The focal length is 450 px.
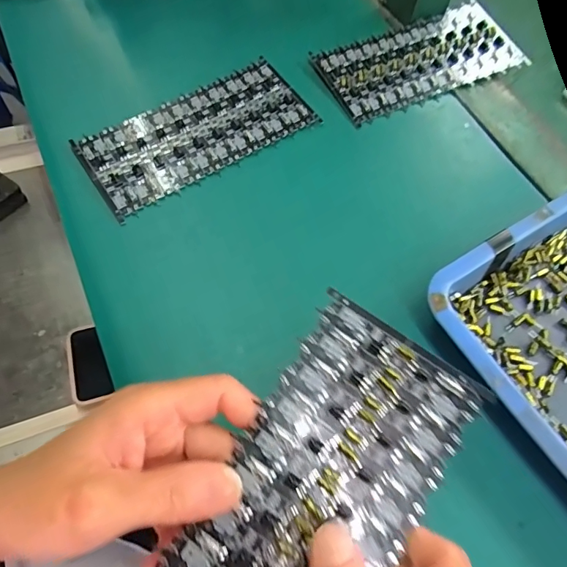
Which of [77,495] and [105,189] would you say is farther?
[105,189]

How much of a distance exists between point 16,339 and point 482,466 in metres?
0.44

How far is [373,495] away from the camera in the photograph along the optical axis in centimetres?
17.5

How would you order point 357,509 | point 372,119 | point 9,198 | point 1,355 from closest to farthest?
1. point 357,509
2. point 372,119
3. point 1,355
4. point 9,198

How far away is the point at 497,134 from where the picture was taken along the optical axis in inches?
13.53

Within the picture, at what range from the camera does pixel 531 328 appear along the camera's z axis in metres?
0.26

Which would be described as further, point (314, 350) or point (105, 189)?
point (105, 189)

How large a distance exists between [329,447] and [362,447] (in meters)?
0.01

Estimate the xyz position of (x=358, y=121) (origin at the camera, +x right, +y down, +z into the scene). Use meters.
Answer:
(0.057, -0.122, 0.343)

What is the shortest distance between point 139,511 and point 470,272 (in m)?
0.20

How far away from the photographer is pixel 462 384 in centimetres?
19.1

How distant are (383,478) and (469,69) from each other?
1.106 ft

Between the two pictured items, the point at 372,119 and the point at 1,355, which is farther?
the point at 1,355

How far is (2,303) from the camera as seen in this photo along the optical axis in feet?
1.55

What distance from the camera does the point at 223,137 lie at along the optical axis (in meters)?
0.33

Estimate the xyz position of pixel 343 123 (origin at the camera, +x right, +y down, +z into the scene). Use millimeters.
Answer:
(45, -120, 341)

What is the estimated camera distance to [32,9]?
422 mm

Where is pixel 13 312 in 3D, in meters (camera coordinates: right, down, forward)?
(-0.284, 0.030, 0.470)

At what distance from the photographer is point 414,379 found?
0.623 ft

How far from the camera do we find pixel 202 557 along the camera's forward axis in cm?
16.3

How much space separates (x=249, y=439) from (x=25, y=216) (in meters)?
0.47

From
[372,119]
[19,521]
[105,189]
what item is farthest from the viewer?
[372,119]

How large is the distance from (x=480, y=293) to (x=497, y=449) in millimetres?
89
